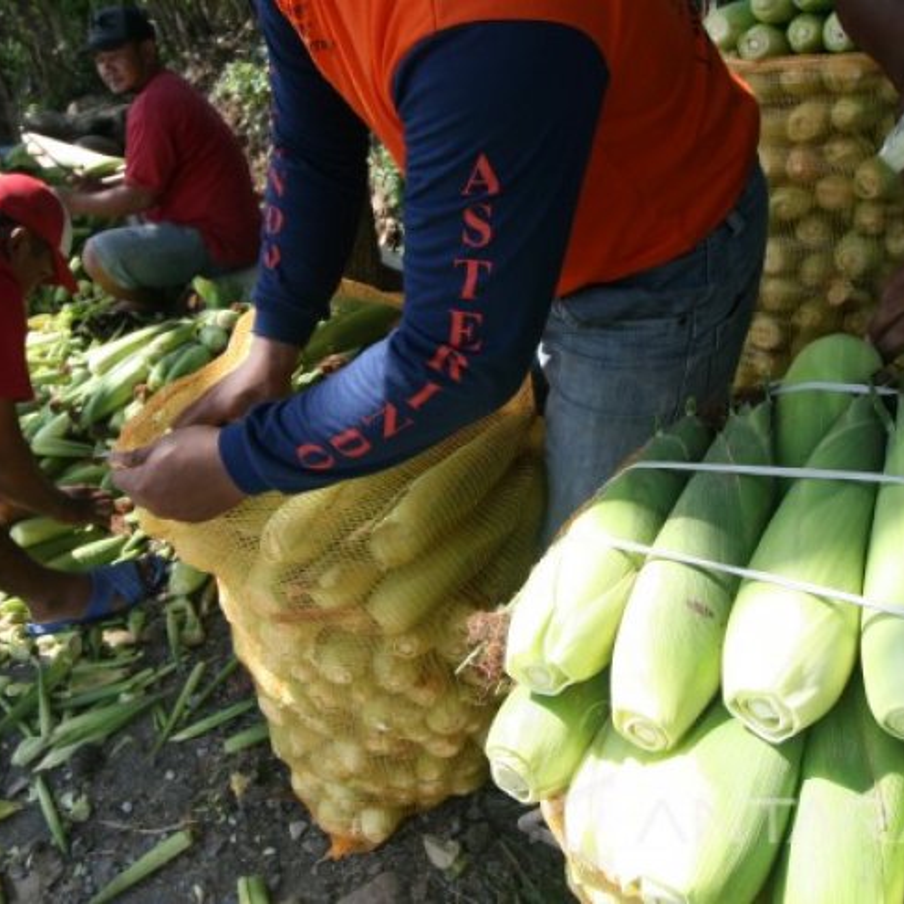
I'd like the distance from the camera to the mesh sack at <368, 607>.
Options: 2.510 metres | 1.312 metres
1.312 metres
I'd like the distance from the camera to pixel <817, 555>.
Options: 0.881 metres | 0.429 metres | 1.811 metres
0.881 metres
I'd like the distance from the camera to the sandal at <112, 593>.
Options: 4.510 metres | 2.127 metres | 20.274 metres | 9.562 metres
2.127 metres
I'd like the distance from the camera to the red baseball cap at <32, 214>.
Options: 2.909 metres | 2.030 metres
2.030 metres
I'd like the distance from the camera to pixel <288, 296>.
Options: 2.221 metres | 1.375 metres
1.375 metres
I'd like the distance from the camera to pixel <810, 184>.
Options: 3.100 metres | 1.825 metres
1.825 metres
